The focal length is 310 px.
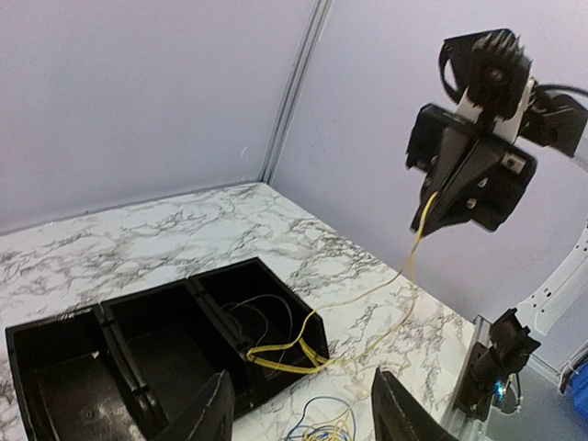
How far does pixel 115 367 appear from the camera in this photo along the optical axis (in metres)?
0.256

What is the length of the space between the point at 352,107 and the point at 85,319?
28.62 inches

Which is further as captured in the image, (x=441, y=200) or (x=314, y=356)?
(x=314, y=356)

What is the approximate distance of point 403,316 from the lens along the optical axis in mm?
572

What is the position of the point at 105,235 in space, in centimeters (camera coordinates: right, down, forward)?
(-36.2, 1.7, 50.0)

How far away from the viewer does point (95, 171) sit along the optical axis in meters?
0.526

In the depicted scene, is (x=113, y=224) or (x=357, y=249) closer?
(x=113, y=224)

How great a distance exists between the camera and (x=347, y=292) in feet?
1.923

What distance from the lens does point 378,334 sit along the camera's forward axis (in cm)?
50.8

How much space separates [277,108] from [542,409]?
99.5 centimetres

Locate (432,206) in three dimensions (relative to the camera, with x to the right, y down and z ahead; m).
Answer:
(0.080, -0.012, 0.176)

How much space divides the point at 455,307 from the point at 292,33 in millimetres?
818

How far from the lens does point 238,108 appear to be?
2.419ft

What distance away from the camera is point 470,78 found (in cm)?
15.7

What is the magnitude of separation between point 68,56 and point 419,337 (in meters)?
0.804

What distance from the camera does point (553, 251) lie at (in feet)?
1.696

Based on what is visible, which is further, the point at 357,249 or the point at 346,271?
the point at 357,249
